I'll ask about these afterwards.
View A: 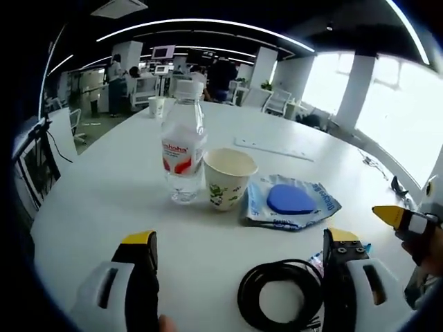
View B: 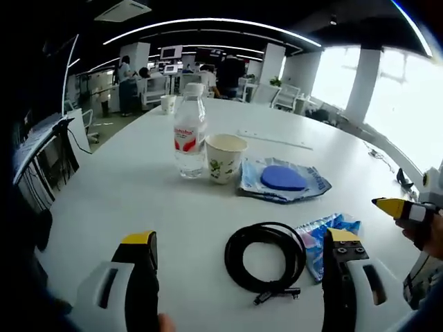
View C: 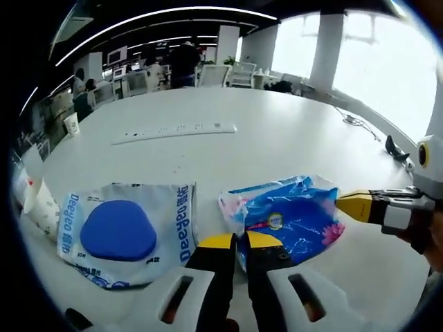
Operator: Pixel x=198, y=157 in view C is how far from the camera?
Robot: 23.7 centimeters
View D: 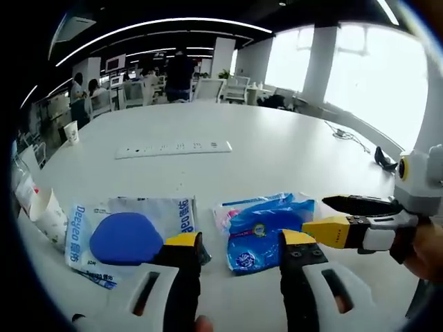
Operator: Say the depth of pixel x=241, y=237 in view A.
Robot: 19.6 centimeters
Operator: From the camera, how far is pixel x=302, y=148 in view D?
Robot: 43.6 centimeters
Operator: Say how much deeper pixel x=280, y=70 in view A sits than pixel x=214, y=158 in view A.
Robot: 437.4 centimeters
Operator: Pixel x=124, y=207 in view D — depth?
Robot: 16.0 centimeters
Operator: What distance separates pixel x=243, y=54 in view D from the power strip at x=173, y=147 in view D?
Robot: 580.5 centimeters
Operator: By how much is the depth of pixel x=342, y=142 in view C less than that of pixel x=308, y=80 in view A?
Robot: 285.7 centimeters
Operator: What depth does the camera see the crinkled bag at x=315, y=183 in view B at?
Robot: 30.9 centimeters
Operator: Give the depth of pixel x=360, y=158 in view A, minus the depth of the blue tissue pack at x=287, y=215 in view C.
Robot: 63.4 centimeters
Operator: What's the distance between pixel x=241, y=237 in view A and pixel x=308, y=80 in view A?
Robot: 456.5 centimeters
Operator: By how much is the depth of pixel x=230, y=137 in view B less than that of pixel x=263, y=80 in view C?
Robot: 223.5 centimeters
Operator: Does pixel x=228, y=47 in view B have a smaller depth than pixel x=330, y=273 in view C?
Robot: no
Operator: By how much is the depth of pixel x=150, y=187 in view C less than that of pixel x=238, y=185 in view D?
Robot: 9.5 centimeters
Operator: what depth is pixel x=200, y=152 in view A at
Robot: 17.9 centimeters
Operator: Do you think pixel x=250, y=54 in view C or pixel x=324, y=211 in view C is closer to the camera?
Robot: pixel x=324, y=211 in view C
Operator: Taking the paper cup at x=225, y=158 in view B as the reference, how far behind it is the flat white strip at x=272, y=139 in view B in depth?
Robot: 26.2 centimeters
